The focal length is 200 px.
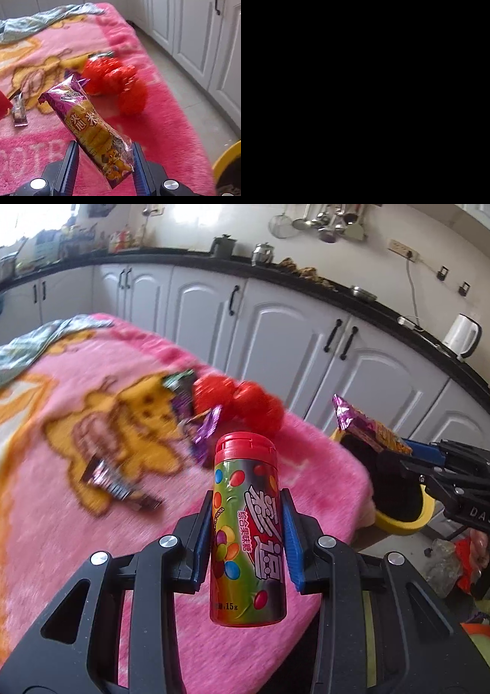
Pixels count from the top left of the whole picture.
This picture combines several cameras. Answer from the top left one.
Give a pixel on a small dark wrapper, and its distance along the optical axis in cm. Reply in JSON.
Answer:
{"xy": [19, 110], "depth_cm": 28.6}

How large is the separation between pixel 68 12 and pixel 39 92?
44.9 cm

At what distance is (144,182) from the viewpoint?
0.278 feet

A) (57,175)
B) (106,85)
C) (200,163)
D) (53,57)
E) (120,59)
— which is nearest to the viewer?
(57,175)

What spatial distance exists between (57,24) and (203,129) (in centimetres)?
82.7

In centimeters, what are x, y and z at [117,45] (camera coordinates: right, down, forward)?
(-0.6, -11.7, 42.4)

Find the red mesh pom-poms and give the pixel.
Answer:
(125,85)

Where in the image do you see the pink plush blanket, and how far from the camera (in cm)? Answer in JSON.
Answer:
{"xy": [30, 170], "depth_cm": 21.4}

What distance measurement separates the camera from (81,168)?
21.6cm

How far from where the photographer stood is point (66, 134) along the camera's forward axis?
25.7cm

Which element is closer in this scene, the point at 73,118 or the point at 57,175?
the point at 57,175

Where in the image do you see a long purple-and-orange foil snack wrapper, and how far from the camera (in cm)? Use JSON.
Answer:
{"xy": [90, 126], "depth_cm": 12.0}

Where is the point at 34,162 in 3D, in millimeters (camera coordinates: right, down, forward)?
(-110, 83, 225)

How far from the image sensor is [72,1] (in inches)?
61.63

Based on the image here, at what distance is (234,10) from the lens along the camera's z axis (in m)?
0.62

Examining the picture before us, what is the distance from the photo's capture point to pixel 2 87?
1.157 feet

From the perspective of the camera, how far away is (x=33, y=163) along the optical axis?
8.78 inches

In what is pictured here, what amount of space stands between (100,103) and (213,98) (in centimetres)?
87.1

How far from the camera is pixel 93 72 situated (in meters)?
0.29

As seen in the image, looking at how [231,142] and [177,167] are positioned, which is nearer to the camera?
[177,167]

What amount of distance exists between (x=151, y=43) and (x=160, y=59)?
26.3 centimetres
